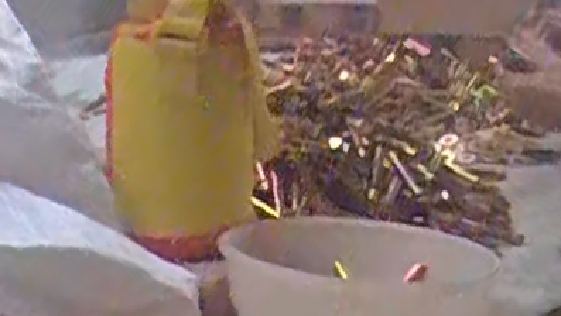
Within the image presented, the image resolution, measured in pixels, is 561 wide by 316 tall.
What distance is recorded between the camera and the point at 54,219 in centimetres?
43.3

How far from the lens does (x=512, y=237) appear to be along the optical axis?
27.07 inches

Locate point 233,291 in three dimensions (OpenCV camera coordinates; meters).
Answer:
(-0.025, 0.072, 0.476)

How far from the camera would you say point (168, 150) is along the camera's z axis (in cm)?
51.2

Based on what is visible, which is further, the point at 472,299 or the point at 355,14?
the point at 355,14

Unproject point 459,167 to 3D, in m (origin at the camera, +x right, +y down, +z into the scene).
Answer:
(0.171, 0.009, 0.831)

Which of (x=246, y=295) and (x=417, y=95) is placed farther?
(x=417, y=95)

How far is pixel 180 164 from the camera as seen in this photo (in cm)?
51.1

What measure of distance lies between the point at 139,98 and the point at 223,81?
50 millimetres

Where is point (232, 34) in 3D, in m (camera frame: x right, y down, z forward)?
(-0.027, -0.068, 0.482)

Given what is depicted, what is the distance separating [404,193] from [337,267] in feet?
0.553

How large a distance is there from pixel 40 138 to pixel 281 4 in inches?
32.33

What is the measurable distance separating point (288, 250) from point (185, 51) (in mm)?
148

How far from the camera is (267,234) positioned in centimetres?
55.1

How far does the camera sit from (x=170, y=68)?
1.610ft

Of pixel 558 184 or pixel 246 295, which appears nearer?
pixel 246 295

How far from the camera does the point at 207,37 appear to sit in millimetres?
480

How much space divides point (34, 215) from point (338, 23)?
767 mm

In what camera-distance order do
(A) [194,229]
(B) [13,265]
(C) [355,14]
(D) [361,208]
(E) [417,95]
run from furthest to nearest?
(C) [355,14], (E) [417,95], (D) [361,208], (A) [194,229], (B) [13,265]

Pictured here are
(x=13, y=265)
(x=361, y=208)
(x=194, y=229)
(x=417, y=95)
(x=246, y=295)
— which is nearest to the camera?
(x=13, y=265)

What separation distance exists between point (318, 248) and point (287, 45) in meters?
0.743

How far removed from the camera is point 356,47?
1.141 meters

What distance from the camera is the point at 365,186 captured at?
2.206 ft
